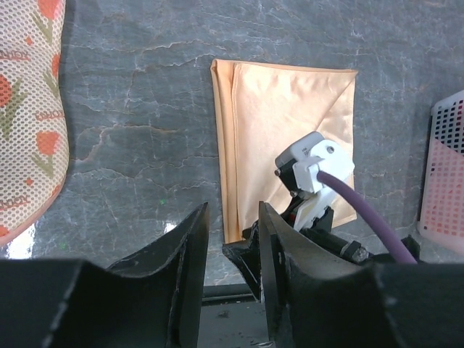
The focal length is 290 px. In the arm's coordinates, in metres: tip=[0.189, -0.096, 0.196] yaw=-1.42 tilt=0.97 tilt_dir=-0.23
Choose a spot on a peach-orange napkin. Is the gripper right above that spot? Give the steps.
Peach-orange napkin: at (270, 104)
Where the gripper would land: (153, 190)
Offset right in the picture ≈ 0.155 m
Offset up in the picture ≈ 0.112 m
Picture right, in the arm's axes = (cos(yaw), sin(yaw)) = (cos(-1.42), sin(-1.42)) = (0.150, -0.989)
Picture up, in the arm's axes = (-sin(yaw), cos(yaw)) = (0.989, 0.150)
Move = offset right · picture right + offset up · picture up = 0.155 · (0.150, -0.989) + 0.112 · (0.989, 0.150) = (0.134, -0.136) m
New position = tip + move = (0.189, -0.096) + (0.134, -0.136) = (0.323, -0.232) m
Length of the move = √(0.134² + (-0.136)²) = 0.191 m
Lined up (within 0.02 m)? 0.191 ≥ 0.02, so no
